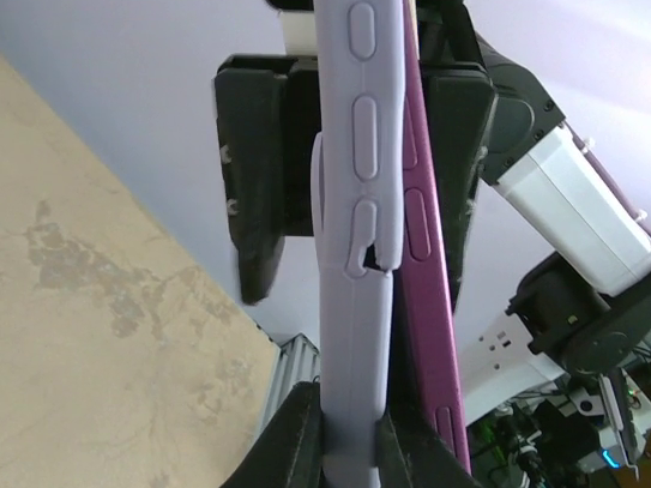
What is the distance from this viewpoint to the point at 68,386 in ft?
1.327

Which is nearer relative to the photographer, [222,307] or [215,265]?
[222,307]

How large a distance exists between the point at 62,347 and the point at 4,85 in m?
0.363

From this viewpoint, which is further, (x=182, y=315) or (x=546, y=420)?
(x=546, y=420)

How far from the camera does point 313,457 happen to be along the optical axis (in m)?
0.066

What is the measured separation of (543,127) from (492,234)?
1.730 feet

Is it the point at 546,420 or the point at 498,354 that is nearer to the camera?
the point at 498,354

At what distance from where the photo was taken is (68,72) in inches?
26.95

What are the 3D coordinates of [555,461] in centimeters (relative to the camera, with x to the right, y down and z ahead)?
(83.3, 78.5, 165.3)

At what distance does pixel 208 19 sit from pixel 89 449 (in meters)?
0.553

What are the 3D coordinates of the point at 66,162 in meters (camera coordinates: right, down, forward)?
(-0.322, -0.102, 0.590)

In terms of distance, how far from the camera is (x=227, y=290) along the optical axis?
79.3cm

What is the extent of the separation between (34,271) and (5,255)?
0.027 meters

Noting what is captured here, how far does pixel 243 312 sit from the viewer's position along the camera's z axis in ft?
2.392

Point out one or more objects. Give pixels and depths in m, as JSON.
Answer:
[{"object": "magenta phone", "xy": [428, 313], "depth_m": 0.084}, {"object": "lavender case", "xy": [359, 193], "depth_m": 0.068}]

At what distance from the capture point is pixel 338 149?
6.7 centimetres

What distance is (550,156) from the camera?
0.929ft

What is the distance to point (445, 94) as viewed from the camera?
0.450 feet
